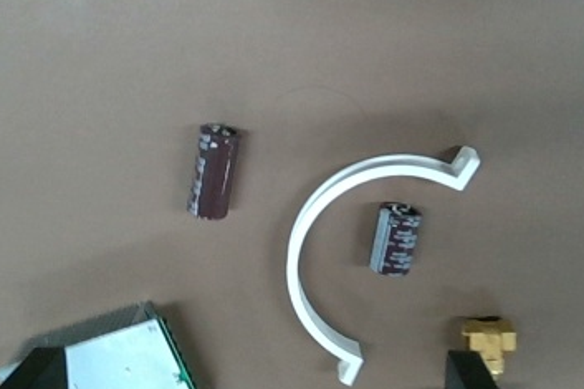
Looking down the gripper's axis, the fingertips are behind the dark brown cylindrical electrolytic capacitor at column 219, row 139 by 10.7 inches.
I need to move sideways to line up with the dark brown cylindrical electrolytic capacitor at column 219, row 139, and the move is 1.6 inches to the left.
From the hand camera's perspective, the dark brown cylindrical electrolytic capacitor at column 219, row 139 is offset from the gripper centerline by 1.6 inches up.
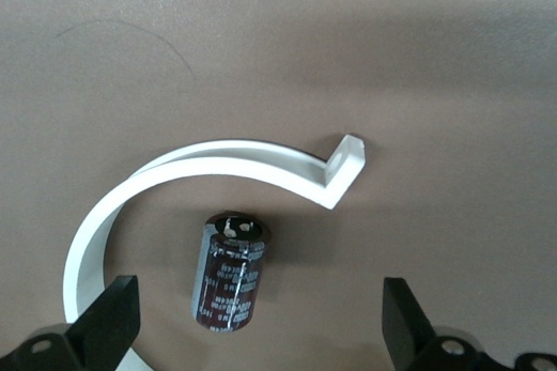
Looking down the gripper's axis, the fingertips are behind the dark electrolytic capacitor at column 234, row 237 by 0.7 inches.
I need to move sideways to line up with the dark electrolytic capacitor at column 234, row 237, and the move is 0.5 inches to the left.
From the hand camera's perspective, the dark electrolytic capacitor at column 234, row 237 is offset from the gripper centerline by 0.8 inches up.
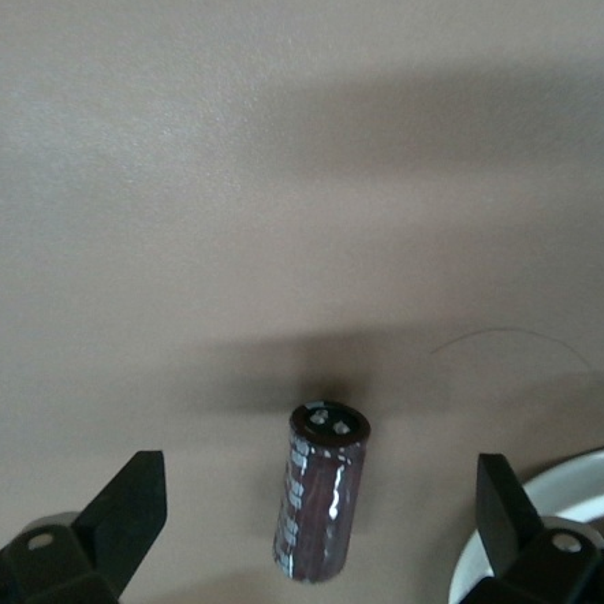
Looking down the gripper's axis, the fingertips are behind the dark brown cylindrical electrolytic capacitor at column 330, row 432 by 1.0 inches.
